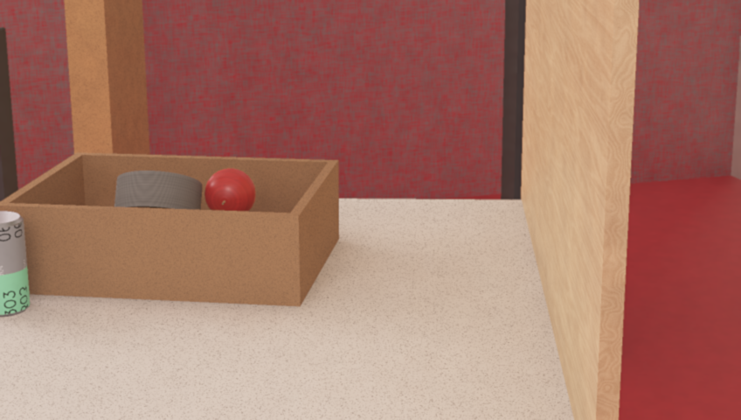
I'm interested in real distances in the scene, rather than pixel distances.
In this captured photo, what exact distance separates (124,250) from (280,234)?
20.8 cm

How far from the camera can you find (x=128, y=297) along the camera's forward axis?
1734 mm

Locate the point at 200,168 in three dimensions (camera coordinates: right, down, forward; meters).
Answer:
(-0.252, -0.062, 1.977)

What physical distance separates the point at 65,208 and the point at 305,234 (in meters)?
0.31

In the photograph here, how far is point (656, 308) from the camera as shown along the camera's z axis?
3.90 meters

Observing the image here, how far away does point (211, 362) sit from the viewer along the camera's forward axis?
153.0cm

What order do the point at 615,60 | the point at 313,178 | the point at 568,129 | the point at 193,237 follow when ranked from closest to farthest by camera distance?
the point at 615,60, the point at 568,129, the point at 193,237, the point at 313,178

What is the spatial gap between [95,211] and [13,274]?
12.9 cm

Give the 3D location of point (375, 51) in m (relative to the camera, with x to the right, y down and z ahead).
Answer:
(0.018, -0.578, 4.858)

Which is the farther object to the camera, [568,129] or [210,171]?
[210,171]

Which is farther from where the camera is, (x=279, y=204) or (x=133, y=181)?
(x=279, y=204)

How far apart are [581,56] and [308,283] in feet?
1.88

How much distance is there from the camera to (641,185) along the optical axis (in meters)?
5.27

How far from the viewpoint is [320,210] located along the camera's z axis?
182.2 cm

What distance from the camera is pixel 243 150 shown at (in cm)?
481.7

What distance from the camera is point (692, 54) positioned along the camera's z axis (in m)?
5.22

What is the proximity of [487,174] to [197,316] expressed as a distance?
138.04 inches

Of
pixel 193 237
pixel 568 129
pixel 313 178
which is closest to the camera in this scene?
pixel 568 129

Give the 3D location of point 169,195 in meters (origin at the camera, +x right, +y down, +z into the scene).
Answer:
(-0.262, -0.019, 1.742)

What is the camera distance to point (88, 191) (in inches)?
79.22

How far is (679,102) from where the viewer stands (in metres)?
5.26

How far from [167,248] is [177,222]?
38 mm
